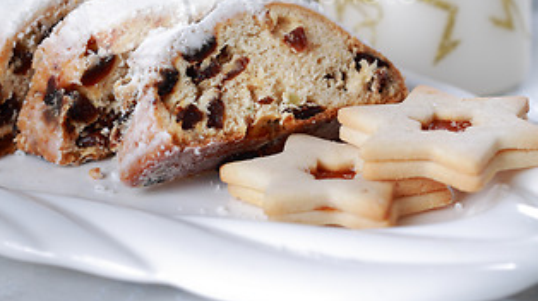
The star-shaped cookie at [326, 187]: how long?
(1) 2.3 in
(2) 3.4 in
(1) 2.3 in
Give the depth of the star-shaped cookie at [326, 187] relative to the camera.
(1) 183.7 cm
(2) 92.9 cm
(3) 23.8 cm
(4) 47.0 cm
(4) 47.0 cm
